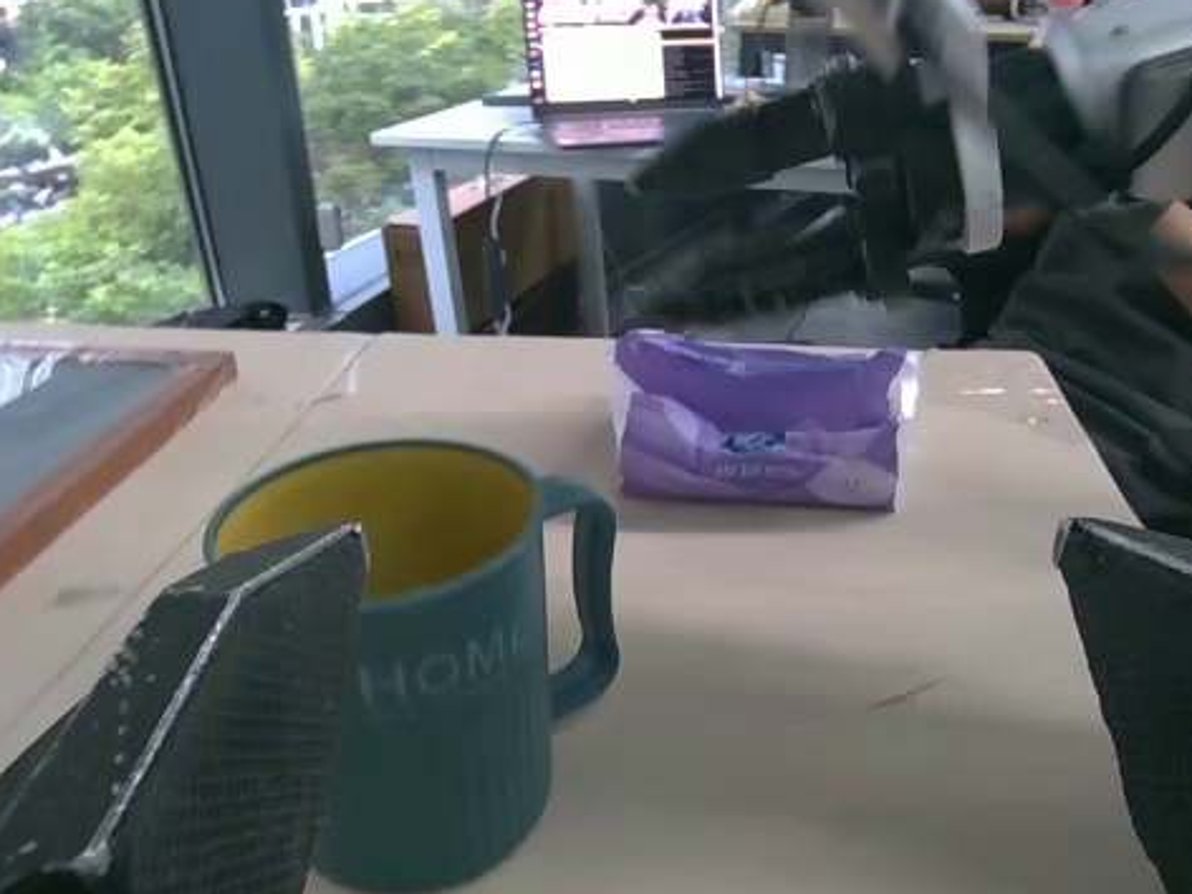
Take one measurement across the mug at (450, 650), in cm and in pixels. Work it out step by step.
Actual size: about 11.3 cm
Edges: (376, 443), (520, 842)
Size in the image = sqrt((520 - 376)^2 + (842 - 443)^2) = 424 px
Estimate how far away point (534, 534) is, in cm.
23.4
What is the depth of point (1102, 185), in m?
0.291
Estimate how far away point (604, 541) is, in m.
0.282
